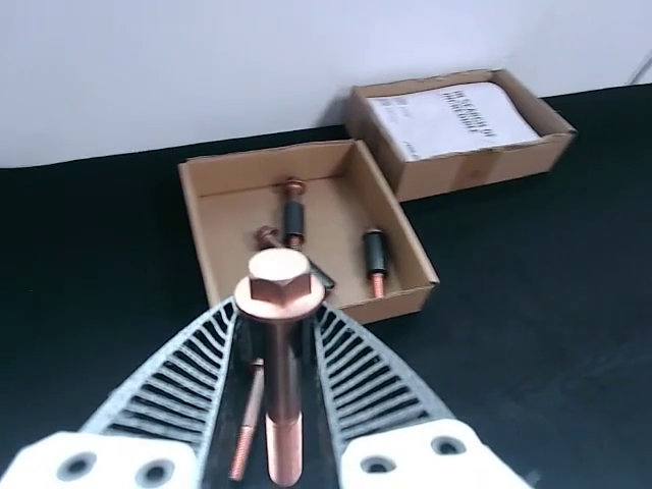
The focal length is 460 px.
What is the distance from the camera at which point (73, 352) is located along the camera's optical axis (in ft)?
1.20

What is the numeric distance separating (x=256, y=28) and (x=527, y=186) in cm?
36.8

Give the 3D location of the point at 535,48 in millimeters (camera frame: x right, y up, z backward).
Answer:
(294, 251, -627)

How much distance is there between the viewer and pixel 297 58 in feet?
1.68

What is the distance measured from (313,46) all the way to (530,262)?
328 mm

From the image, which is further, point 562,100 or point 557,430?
point 562,100

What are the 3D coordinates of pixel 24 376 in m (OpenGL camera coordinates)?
(-0.219, -0.106, -0.349)

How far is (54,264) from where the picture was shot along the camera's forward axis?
1.362ft

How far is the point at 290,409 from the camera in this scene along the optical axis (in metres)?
0.14

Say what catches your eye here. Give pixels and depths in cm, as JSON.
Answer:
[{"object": "copper-coloured hex-headed metal bolt", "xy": [277, 288], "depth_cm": 11.4}]

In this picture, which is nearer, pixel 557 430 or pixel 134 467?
pixel 134 467

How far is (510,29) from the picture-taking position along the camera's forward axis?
0.58 meters

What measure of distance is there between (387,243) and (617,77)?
0.57 metres

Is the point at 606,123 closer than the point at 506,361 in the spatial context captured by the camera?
No

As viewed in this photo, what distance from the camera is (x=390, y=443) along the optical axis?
0.08 m

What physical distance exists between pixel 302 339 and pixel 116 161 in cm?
45.9

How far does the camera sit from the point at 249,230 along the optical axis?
468 millimetres

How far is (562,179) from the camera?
1.945 feet
